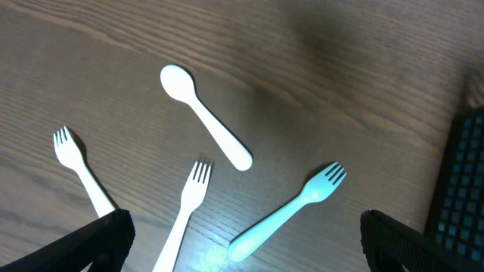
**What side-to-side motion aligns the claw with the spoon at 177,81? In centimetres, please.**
Left by 8.0 cm

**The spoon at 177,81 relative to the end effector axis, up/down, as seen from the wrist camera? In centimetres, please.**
Up by 0.1 cm

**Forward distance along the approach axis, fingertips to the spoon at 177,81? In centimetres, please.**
Approximately 22.4 cm

